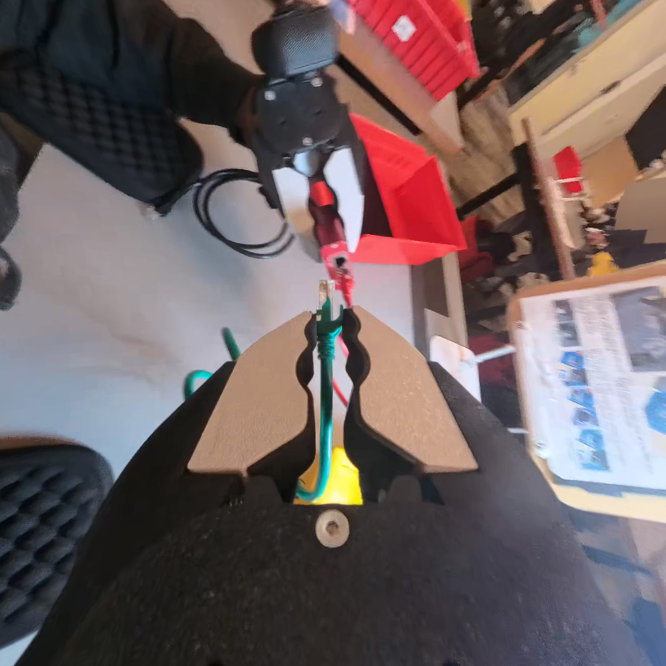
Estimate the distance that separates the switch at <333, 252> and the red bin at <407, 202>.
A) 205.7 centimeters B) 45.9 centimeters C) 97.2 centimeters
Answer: B
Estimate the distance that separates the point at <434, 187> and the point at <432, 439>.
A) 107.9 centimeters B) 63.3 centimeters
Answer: B
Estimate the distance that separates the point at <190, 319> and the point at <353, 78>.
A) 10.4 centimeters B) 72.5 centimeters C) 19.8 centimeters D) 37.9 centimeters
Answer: B
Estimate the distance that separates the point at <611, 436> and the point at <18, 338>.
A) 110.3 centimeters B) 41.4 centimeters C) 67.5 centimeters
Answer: C
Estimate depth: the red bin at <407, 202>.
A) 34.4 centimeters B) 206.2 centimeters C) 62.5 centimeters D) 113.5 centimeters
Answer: C
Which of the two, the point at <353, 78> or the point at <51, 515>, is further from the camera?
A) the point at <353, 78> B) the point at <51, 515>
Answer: A
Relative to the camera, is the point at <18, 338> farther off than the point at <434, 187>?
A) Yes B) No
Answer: B
